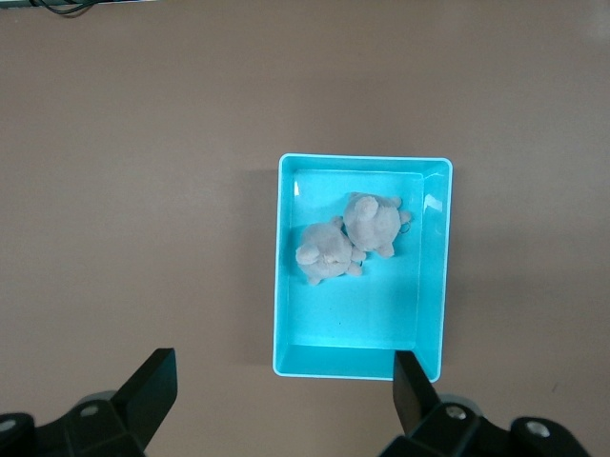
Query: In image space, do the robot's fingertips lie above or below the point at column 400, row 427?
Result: above
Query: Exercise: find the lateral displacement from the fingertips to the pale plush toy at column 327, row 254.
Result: right 3.9 cm
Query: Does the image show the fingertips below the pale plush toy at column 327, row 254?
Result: yes
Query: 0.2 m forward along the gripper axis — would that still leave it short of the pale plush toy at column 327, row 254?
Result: yes
